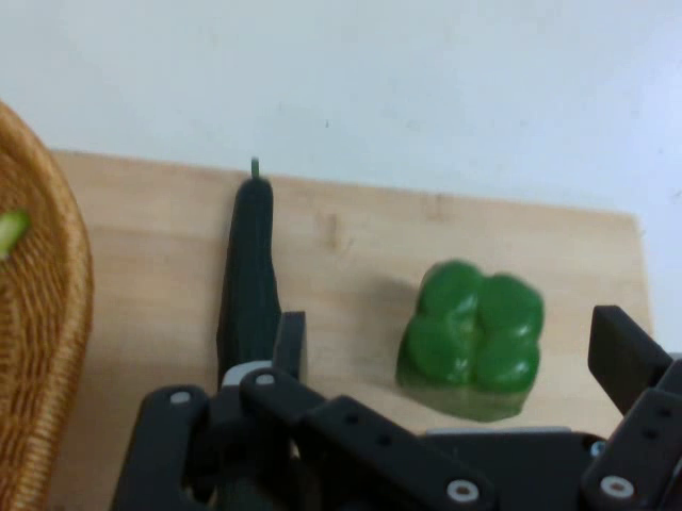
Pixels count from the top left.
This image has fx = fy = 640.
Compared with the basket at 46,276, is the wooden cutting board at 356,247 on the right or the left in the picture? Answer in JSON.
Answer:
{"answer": "right"}
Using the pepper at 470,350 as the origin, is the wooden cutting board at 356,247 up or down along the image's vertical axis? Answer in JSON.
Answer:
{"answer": "up"}
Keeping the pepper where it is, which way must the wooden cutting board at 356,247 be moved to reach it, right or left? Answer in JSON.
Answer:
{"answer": "right"}
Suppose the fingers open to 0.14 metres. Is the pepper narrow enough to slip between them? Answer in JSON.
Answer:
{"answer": true}
